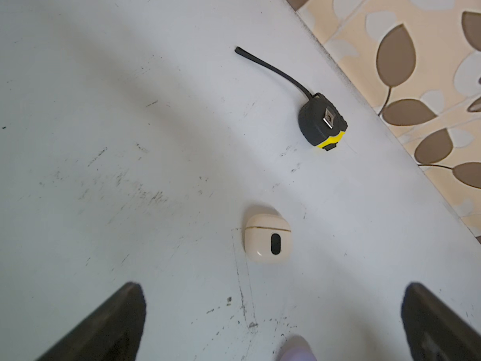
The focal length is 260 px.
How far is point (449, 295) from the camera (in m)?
0.485
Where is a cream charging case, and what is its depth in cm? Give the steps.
Position in the image: (268, 229)
Endpoints: (244, 238), (291, 238)
Size in pixels = 291 - 244 = 47 px
True size ≈ 5.0 cm
Distance from the camera = focal length · true size / size in pixels = 260 · 5.0 / 47 = 27.7 cm
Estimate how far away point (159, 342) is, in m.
0.198
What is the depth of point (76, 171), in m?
0.202
